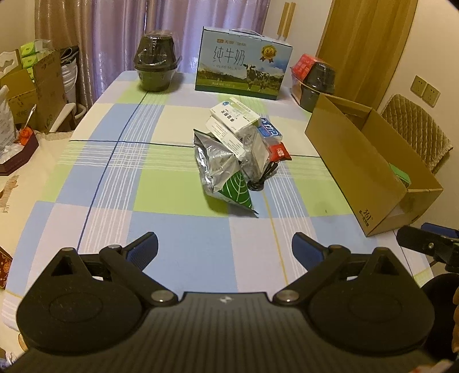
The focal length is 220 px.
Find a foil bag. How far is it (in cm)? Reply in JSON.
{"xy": [218, 163], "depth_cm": 34.5}
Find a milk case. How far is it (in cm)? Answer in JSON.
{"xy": [243, 64], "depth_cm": 56.3}
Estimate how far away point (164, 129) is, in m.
0.450
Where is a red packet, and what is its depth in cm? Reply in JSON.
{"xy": [279, 152], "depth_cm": 43.8}
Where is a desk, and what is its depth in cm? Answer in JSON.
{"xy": [86, 178], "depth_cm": 32.0}
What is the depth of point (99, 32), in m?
1.031
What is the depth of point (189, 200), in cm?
33.2
